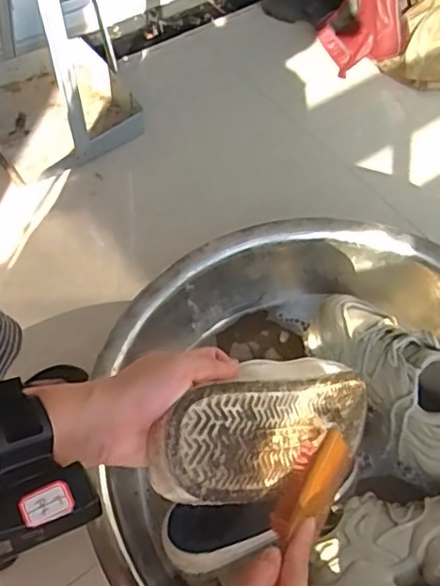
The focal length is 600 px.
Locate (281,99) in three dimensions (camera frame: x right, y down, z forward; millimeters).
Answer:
(126, -398, 1227)

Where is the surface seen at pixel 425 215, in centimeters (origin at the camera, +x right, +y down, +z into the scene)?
(36.0, -13.6, 104.8)

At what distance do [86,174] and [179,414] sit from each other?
0.773 metres

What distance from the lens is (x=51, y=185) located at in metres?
1.054

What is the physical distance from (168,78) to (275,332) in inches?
25.91

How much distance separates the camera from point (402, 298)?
926 mm

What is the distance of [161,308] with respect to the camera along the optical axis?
774 mm

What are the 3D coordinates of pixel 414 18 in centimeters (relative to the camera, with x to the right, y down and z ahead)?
(40.6, -57.5, 124.6)

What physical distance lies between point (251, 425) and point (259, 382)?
0.108ft

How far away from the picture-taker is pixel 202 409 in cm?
42.0

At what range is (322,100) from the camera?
122.5 centimetres

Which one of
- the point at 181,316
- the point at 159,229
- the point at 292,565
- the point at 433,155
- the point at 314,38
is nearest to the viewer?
the point at 292,565

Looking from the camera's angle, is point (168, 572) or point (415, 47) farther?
point (415, 47)

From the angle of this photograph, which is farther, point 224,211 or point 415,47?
point 415,47

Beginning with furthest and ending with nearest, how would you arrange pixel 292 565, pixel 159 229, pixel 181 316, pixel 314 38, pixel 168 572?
pixel 314 38 > pixel 159 229 > pixel 181 316 > pixel 168 572 > pixel 292 565

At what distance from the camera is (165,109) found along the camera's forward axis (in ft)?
3.943

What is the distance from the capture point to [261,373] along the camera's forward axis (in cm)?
46.6

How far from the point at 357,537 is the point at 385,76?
950 mm

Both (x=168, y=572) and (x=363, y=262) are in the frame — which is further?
(x=363, y=262)

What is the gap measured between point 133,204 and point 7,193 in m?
0.216

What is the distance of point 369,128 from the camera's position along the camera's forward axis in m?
1.166

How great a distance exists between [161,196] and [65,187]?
0.554 ft

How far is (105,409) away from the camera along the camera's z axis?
1.320ft
